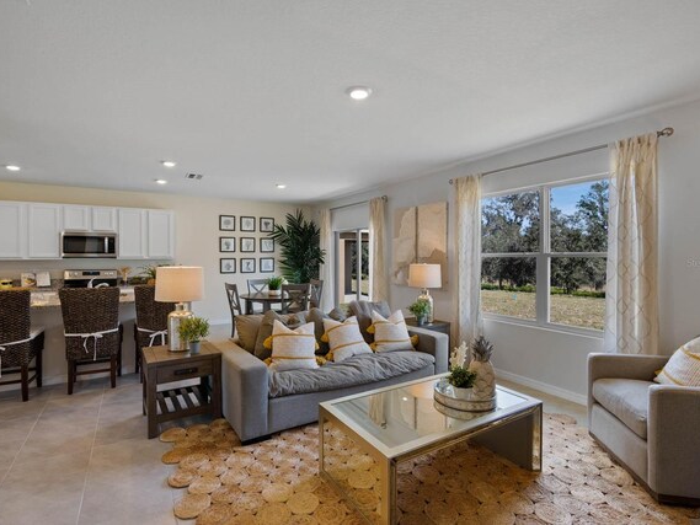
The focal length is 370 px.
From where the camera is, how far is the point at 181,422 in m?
3.02

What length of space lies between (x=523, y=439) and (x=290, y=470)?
58.4 inches

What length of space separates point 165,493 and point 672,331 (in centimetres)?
371

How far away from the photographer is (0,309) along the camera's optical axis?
3.17 metres

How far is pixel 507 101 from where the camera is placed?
280 cm

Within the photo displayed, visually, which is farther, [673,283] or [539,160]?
[539,160]

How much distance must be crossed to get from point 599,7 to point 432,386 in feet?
7.75

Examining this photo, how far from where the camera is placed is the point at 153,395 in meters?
2.70

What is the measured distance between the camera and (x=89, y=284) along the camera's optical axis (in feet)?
19.5

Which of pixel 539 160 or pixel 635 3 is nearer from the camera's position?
pixel 635 3

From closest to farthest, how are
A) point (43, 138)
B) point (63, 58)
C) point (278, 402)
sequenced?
point (63, 58) → point (278, 402) → point (43, 138)

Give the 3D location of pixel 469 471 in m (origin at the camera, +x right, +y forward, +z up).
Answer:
(0.74, 2.37, -1.31)

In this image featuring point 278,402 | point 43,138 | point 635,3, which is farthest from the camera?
point 43,138

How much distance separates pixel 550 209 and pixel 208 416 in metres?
3.79

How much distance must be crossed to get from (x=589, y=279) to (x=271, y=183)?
14.2 feet

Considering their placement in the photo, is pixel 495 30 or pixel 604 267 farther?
pixel 604 267

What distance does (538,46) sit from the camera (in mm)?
2057

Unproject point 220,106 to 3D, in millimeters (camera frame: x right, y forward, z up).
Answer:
(-987, 2830, 1192)

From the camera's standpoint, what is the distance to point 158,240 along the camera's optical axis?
643 centimetres

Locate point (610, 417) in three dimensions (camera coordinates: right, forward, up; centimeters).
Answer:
(171, 251, -102)

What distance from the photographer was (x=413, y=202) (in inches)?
211

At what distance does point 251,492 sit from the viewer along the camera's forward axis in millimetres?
2124

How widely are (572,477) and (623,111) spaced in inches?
107
